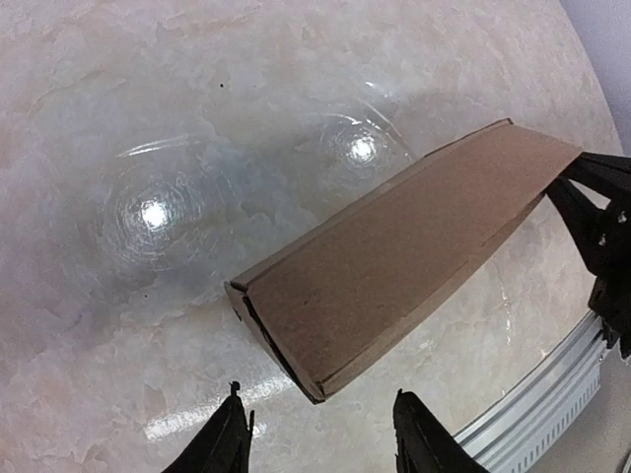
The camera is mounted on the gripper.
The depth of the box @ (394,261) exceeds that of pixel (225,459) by 0.044m.
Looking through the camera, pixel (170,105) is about 0.202m away.
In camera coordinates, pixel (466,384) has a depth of 0.262m.
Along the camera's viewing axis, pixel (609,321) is 0.139m out.
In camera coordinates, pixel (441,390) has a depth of 0.253m.
